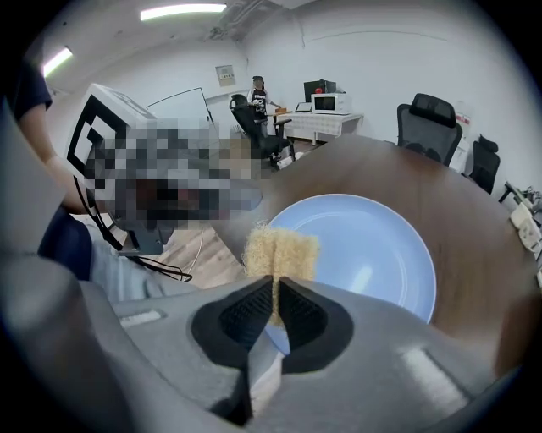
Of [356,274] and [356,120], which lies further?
[356,120]

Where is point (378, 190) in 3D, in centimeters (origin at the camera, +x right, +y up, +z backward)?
(26.5, 5.8, -26.9)

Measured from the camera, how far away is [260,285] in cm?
8.8

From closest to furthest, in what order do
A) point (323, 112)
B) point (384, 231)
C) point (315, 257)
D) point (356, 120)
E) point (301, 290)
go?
point (301, 290), point (315, 257), point (384, 231), point (323, 112), point (356, 120)

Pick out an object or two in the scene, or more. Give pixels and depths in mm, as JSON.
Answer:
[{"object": "plate", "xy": [363, 253], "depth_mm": 176}, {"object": "sponge", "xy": [280, 251], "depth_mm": 122}]

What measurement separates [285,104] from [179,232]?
355.1 centimetres

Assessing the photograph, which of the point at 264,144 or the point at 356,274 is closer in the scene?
the point at 356,274

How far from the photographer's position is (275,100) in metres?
2.70

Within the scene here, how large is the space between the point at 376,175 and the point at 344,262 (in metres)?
0.30

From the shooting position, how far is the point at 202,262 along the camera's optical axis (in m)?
1.25

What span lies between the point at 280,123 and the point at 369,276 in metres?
1.78

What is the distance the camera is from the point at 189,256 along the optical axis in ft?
4.27

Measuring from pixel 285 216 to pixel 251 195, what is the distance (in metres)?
0.08

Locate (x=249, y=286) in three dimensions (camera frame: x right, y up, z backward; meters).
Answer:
(-0.017, -0.053, -0.085)

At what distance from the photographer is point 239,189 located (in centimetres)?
13.5

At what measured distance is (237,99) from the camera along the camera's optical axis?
1.20 m

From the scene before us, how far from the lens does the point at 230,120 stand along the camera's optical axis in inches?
126.28

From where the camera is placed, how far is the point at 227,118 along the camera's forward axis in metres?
3.12
